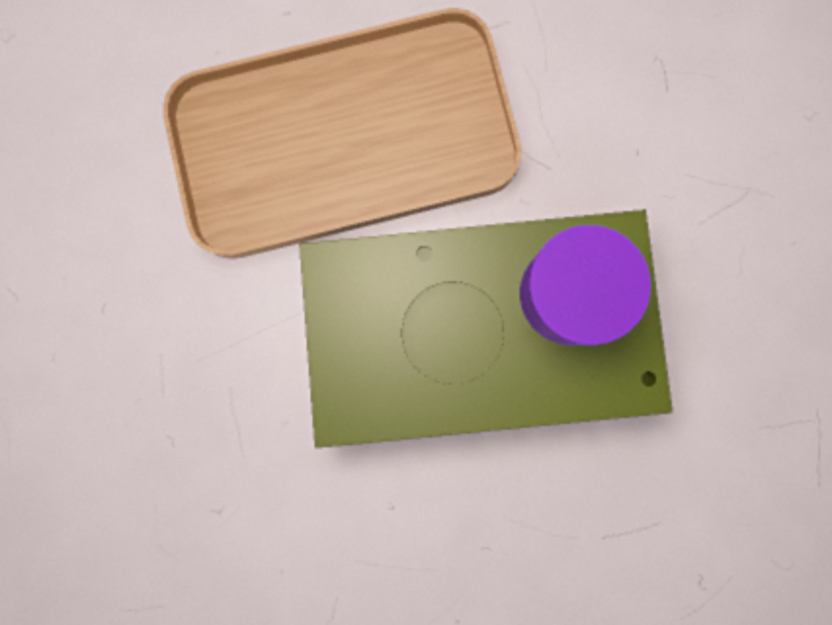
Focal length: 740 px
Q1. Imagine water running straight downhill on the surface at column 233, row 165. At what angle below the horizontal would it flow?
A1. around 0°

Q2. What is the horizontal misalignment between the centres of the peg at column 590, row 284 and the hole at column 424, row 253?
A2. around 63 mm

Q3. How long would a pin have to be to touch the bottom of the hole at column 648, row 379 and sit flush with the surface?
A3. around 12 mm

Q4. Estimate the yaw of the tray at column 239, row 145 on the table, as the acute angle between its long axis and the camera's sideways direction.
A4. around 14°

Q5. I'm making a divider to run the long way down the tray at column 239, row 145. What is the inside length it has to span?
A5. around 154 mm

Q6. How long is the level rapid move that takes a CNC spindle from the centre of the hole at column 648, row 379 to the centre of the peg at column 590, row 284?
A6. around 47 mm

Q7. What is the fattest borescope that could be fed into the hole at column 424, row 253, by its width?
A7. around 7 mm

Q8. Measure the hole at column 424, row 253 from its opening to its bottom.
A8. around 3 mm

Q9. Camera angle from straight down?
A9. around 4°

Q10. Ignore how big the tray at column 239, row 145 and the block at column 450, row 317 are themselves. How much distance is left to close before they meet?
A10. around 7 mm

